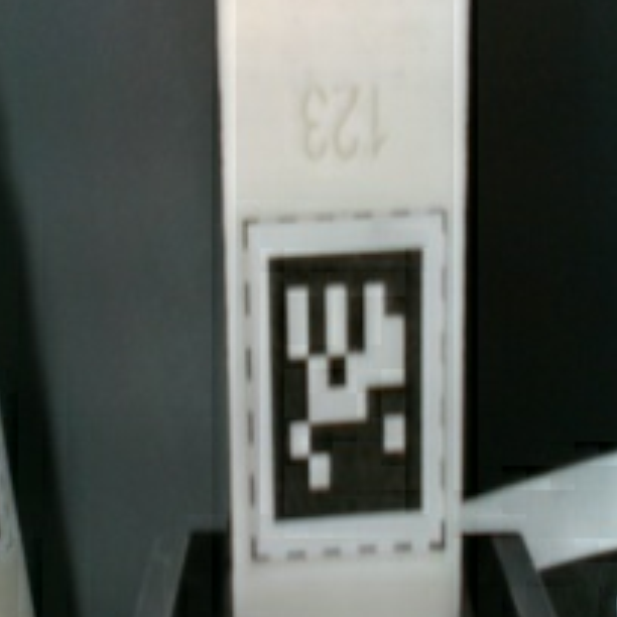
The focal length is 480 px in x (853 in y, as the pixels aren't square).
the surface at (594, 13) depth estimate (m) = 0.081
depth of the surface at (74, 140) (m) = 0.114
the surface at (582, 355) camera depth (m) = 0.089
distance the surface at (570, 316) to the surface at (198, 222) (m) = 0.077
